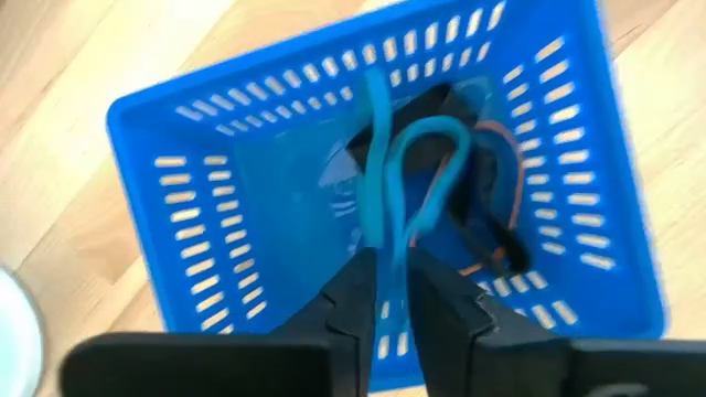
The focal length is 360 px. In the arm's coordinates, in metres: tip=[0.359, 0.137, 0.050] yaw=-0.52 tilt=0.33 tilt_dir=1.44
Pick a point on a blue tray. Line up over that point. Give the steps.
Blue tray: pixel (221, 165)
Spot straight below the gripper: (394, 238)
Offset right in the picture ≈ -0.078 m
Offset up in the picture ≈ 0.033 m
Picture right, in the arm's axes = (cos(yaw), sin(yaw)) = (cos(-0.52), sin(-0.52)) = (0.868, -0.497)
Picture up, in the arm's axes = (-sin(yaw), cos(yaw)) = (0.497, 0.868)
Move = offset right × picture right + offset up × picture up = -0.078 × (0.868, -0.497) + 0.033 × (0.497, 0.868) = (-0.051, 0.067) m
Target = tip + move = (0.359, 0.137) + (-0.051, 0.067) = (0.308, 0.204) m
Distance to move = √((-0.051)² + 0.067²) = 0.084 m
Already lined up (within 0.02 m)? 0.084 ≥ 0.02, so no
